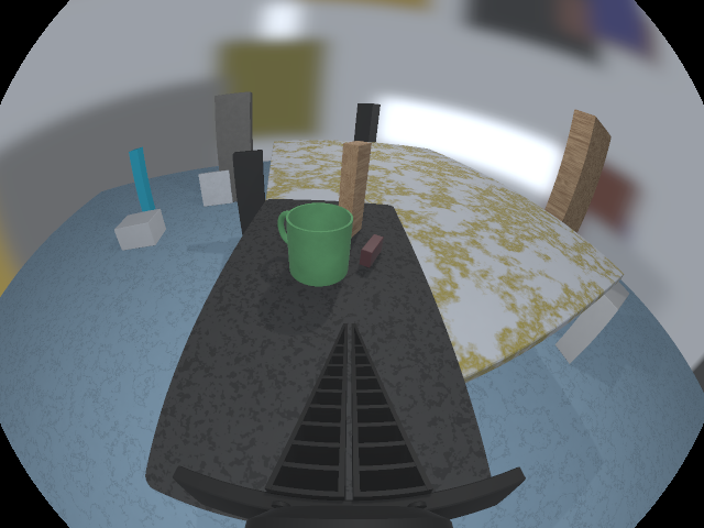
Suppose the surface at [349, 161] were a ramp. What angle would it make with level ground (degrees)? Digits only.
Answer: 90
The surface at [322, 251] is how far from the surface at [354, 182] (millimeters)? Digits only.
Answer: 141
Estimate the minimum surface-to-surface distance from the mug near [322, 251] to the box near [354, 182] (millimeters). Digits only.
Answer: 50
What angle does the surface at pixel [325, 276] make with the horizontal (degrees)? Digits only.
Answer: 90
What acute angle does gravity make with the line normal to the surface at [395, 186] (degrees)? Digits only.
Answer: 0
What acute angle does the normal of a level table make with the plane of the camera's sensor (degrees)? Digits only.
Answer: 37
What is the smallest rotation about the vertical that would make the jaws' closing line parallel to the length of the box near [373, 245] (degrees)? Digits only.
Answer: 65
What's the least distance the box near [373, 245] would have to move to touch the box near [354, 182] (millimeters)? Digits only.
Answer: 44
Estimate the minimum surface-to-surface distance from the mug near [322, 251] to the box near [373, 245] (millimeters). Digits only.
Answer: 19
